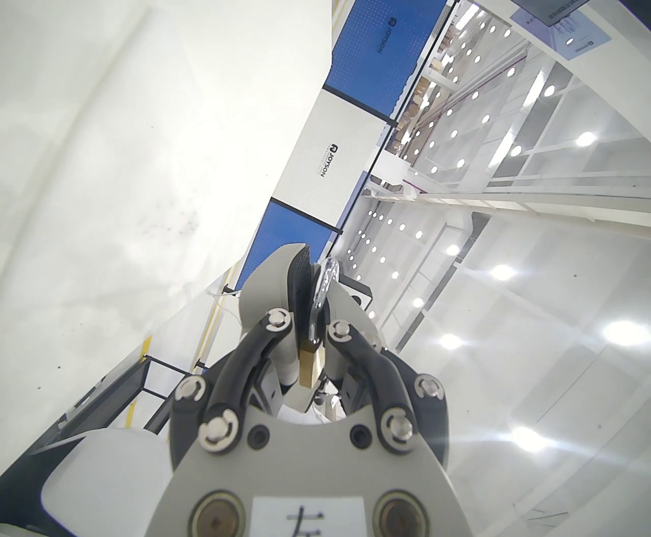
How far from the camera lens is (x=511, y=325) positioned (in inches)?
146.70

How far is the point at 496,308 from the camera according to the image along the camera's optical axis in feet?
13.244

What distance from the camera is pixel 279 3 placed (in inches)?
9.43

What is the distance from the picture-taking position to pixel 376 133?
2.913 m

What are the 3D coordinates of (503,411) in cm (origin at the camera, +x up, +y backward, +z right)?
(-213.5, -347.1, 281.8)

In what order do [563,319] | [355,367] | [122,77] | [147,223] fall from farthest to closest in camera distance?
[563,319] > [147,223] > [122,77] > [355,367]

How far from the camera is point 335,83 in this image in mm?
2789

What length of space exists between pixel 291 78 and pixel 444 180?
640.7cm

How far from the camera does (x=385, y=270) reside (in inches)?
270.91

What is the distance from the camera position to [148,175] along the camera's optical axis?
0.196 m

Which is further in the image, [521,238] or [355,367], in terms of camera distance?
[521,238]

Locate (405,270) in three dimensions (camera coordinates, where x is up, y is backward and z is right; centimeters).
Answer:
(-2.4, -641.6, 235.7)

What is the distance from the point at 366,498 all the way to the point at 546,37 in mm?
4125

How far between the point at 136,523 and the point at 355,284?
0.449 meters

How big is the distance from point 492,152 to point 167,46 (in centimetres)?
593.2

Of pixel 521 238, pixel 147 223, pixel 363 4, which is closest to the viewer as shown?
pixel 147 223

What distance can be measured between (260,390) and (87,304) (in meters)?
0.221

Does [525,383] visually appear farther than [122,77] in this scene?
Yes

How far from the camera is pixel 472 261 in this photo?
15.808 feet

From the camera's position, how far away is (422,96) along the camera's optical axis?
6163 mm

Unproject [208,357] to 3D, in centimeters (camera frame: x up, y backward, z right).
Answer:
(-148.7, -408.7, -183.4)

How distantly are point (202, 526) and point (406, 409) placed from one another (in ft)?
0.173

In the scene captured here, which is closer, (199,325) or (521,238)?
(199,325)
